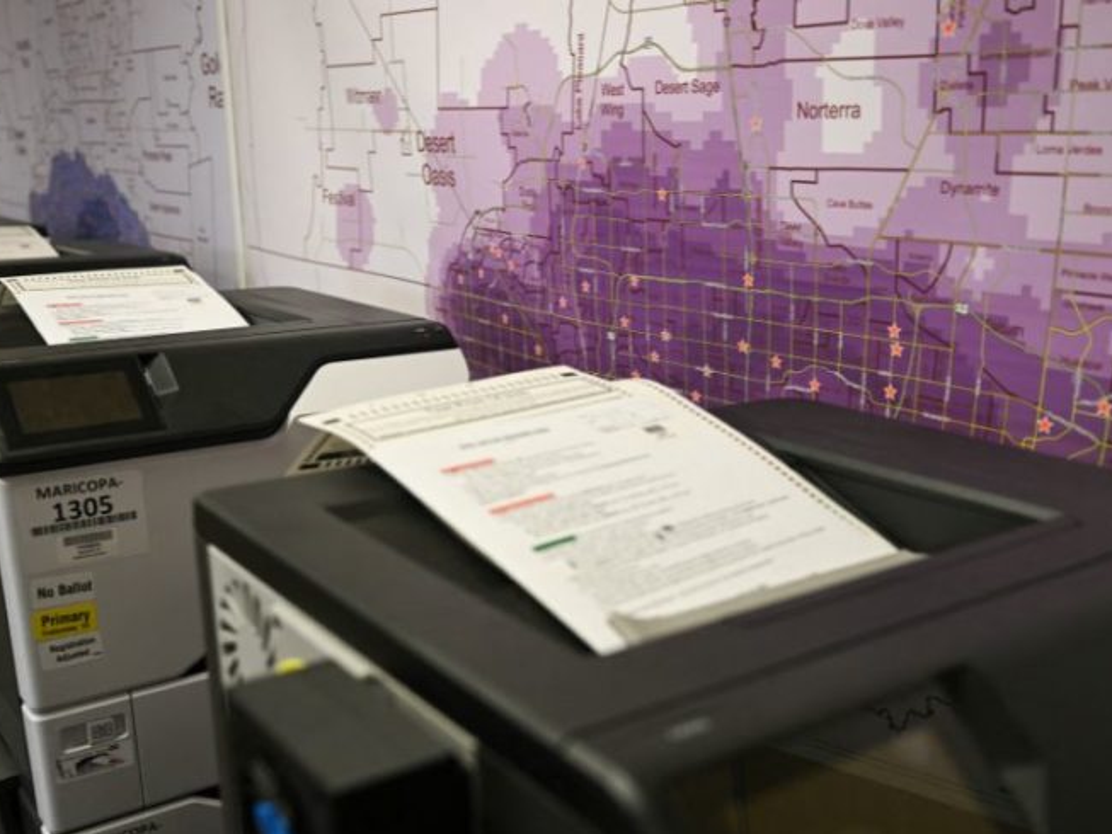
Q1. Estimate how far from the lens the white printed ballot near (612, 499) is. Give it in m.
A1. Approximately 0.807 m

